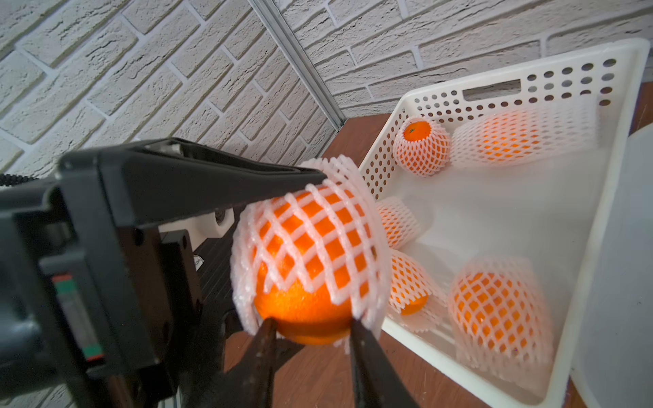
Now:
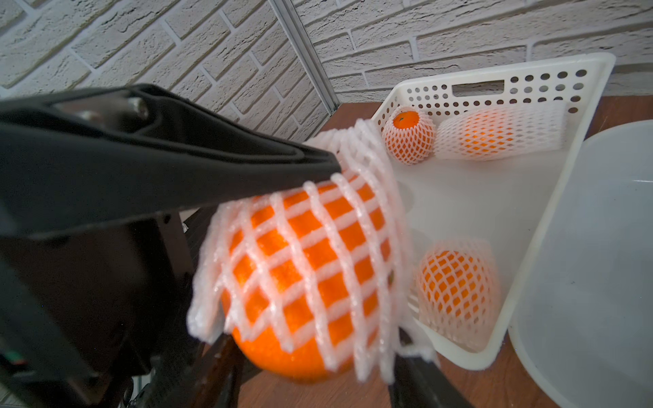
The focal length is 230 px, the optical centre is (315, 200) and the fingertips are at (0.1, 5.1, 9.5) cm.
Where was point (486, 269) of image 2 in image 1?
[529, 295]
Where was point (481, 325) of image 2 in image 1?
[533, 363]
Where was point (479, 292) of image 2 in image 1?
[525, 323]
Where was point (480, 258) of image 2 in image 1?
[521, 281]
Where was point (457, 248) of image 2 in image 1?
[491, 269]
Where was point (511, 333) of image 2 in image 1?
[575, 379]
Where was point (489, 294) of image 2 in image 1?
[538, 325]
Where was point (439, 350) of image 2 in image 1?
[486, 399]
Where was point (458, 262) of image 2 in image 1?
[495, 287]
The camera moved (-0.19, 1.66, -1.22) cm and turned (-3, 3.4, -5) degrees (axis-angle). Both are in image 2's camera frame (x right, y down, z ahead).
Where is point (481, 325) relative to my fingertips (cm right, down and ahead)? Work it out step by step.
Same point in image 1: (533, 363)
Lens distortion: small
With the camera's turn undone = (533, 363) rotated by (3, -3.4, 5) degrees = (489, 354)
Parallax in y = 354 - 325 = 29 px
Pixels from centre = 354 - 200 = 154 px
Depth = (focal length * move down - pixels from centre * move ahead) / parallax = (230 * 1.66 - 154 * (-1.22)) / 29 = (381.8 - (-187.88)) / 29 = 569.68 / 29 = 19.6 cm
Right of the camera ≈ 14.3 cm
Down from the camera ≈ 9.9 cm
From the fingertips = (right, down, depth) - fingertips = (14.3, 9.9, 19.6) - (0.1, 5.1, 9.5) = (14.2, 4.8, 10.1) cm
Is that point where the fingertips would close? no
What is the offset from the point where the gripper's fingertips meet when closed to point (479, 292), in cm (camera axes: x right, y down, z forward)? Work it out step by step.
Same point in image 1: (525, 323)
Lens distortion: small
With the camera's turn undone = (525, 323) rotated by (3, -3.4, 5) degrees = (486, 318)
Parallax in y = 318 - 292 = 26 px
Pixels from centre = 318 - 200 = 118 px
Depth = (focal length * move down - pixels from centre * move ahead) / parallax = (230 * 1.66 - 118 * (-1.22)) / 26 = (381.8 - (-143.96)) / 26 = 525.76 / 26 = 20.2 cm
Right of the camera ≈ 14.6 cm
Down from the camera ≈ 7.6 cm
From the fingertips = (right, down, depth) - fingertips = (14.6, 7.6, 20.2) - (0.1, 5.1, 9.5) = (14.5, 2.5, 10.7) cm
Is that point where the fingertips would close? no
